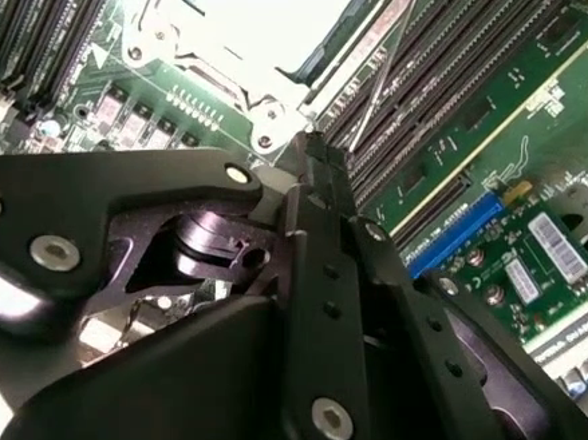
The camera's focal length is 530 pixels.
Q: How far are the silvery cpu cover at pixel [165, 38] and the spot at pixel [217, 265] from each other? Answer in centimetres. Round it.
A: 10 centimetres
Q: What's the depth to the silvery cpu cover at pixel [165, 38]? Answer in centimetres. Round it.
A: 18 centimetres
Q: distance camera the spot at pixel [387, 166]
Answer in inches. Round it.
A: 8 inches
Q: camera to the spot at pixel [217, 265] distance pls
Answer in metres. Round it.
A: 0.12 metres
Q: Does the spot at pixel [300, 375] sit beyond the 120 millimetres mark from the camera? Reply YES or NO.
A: NO
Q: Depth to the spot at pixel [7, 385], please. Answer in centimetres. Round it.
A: 7 centimetres
